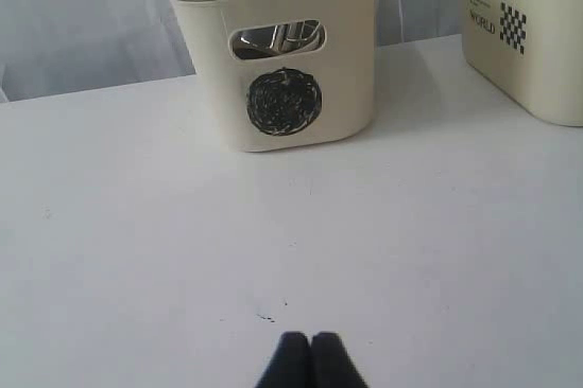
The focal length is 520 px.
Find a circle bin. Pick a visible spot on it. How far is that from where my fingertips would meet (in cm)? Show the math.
Where the fingertips would meet: pixel (310, 369), depth ~ 12.0 cm
Circle bin: pixel (285, 66), depth ~ 43.8 cm
Ahead = object depth - fingertip depth = 43.8 - 12.0 = 31.8 cm
Right of the fingertips ~ -1.7 cm
Down from the fingertips ~ -17.0 cm
Straight-line distance = sqrt(ahead**2 + right**2 + down**2) = sqrt(31.8**2 + (-1.7)**2 + (-17.0)**2) = 36.1 cm
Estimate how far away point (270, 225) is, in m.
0.413
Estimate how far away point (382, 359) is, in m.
0.293
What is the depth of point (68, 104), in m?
0.700
